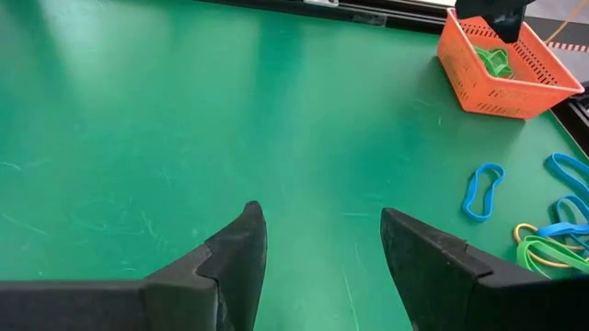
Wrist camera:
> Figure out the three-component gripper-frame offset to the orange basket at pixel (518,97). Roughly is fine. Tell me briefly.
I'd say 23 cm to the right, 1 cm up and 23 cm forward.
